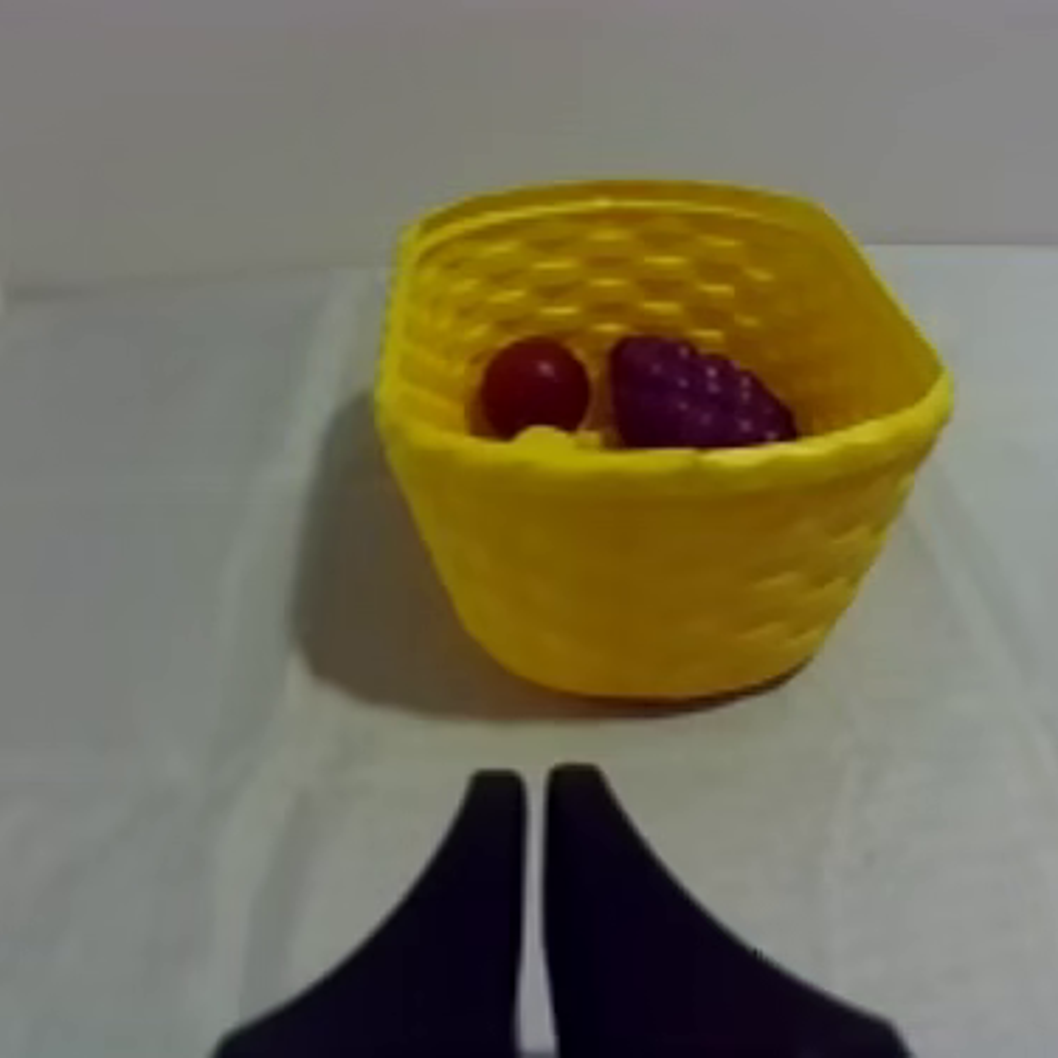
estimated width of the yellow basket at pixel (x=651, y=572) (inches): 6.4
